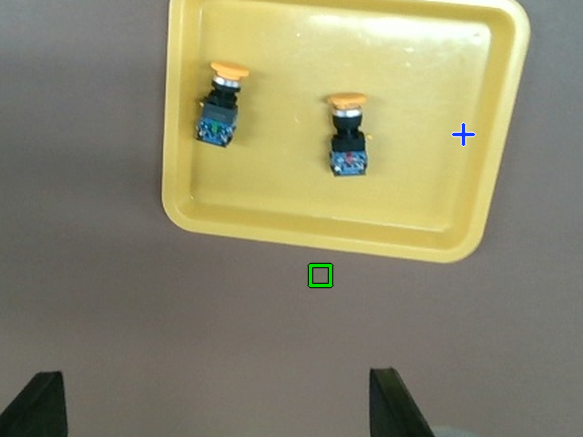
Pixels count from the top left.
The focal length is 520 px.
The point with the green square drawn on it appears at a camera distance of 23.5 inches.
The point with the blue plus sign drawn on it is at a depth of 21.1 inches.
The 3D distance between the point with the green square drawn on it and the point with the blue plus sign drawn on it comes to 8.5 inches.
